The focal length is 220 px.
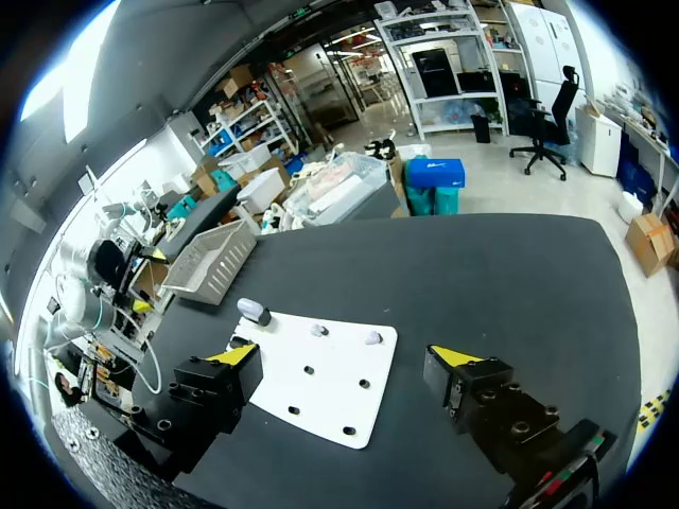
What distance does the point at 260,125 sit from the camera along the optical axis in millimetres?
2920

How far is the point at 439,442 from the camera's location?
163 millimetres

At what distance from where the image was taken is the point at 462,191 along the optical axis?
158.3 cm

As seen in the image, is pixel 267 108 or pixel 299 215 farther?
pixel 267 108

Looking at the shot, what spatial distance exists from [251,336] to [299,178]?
1.13 meters

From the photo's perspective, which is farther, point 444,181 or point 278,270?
point 444,181

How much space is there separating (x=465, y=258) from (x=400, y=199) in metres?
0.85

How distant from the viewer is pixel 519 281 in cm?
23.7

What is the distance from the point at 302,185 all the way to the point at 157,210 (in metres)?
1.13

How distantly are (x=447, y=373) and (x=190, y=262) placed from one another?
863 mm

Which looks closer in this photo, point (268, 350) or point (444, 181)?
point (268, 350)

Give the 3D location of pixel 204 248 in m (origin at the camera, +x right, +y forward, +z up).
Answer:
(-0.536, 0.736, 0.067)

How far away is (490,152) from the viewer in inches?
70.21

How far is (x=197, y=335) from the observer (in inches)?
17.36

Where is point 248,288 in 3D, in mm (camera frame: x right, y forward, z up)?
(-216, 472, -51)

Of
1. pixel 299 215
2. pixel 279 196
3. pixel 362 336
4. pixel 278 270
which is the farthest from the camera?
pixel 279 196

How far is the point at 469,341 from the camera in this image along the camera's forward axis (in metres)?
0.23

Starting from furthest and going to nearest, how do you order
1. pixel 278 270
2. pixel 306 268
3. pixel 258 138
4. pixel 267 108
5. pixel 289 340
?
pixel 258 138
pixel 267 108
pixel 278 270
pixel 306 268
pixel 289 340

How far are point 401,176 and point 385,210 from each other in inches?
25.15

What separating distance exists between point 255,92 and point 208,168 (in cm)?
138.5

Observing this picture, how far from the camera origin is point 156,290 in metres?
2.38

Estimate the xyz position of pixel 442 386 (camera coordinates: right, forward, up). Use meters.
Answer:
(0.041, 0.076, -0.050)

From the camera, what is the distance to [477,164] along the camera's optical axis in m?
1.72
